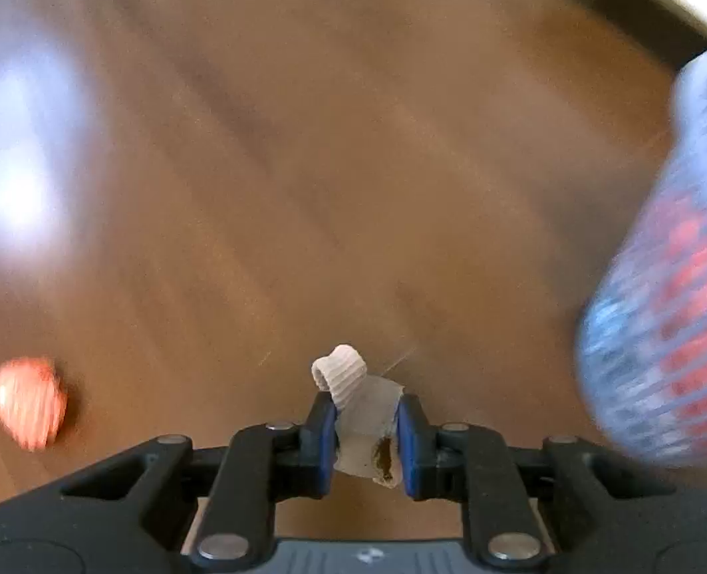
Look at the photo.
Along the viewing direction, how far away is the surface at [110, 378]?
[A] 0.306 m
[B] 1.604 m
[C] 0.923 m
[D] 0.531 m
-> [A] 0.306 m
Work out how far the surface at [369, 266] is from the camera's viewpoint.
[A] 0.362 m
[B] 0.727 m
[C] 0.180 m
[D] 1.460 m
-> [A] 0.362 m
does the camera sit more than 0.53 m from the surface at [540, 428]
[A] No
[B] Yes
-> [A] No
